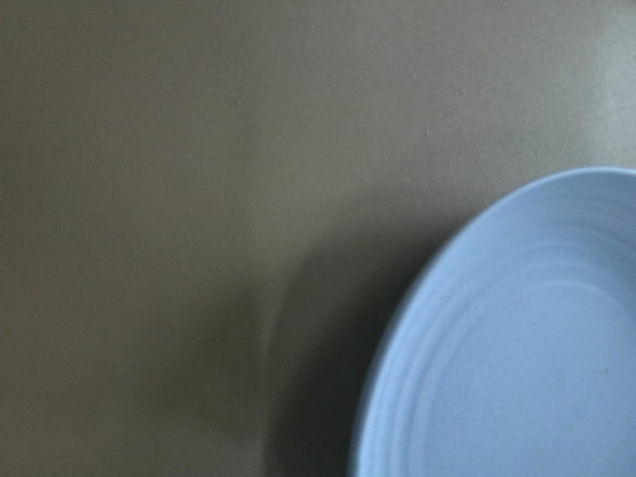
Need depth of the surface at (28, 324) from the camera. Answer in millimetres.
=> Roughly 155 millimetres
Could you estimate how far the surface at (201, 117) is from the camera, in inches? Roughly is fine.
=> Roughly 7 inches
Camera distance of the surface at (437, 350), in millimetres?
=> Roughly 195 millimetres
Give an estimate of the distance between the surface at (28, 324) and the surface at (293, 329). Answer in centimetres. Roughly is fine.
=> Roughly 9 centimetres
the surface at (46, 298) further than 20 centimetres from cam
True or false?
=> False
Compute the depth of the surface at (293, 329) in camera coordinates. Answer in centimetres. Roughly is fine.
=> Roughly 18 centimetres
